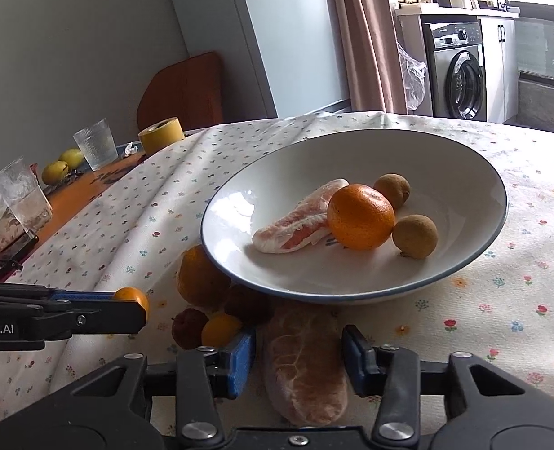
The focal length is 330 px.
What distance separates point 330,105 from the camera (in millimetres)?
1142

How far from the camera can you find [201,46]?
115.8 cm

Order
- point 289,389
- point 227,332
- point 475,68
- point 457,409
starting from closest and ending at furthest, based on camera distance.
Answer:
point 457,409 < point 289,389 < point 227,332 < point 475,68

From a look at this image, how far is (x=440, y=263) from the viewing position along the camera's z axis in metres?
0.167

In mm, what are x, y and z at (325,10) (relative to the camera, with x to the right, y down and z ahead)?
(157, -760, 995)

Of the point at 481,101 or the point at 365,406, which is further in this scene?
the point at 481,101

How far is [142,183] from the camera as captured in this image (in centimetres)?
46.0

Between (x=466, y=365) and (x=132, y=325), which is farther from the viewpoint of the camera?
(x=132, y=325)

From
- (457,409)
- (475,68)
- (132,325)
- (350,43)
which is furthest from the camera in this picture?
(475,68)

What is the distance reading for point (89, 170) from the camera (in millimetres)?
711

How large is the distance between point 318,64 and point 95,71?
0.878 m

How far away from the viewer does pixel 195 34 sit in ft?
3.770

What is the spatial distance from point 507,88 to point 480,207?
2445 millimetres

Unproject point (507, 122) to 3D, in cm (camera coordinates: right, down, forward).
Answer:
(167.7, -80.3, 197.3)

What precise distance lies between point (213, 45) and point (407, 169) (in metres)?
1.091

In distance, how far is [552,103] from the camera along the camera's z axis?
1736 millimetres

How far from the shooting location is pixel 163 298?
23.2 cm

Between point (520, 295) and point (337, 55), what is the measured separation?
1143 millimetres

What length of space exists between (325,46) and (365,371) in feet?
3.873

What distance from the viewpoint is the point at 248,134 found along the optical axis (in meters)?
0.514

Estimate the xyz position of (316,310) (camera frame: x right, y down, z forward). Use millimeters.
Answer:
(18, 37, 144)

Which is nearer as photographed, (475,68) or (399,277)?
(399,277)

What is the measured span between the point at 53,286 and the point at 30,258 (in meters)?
0.141
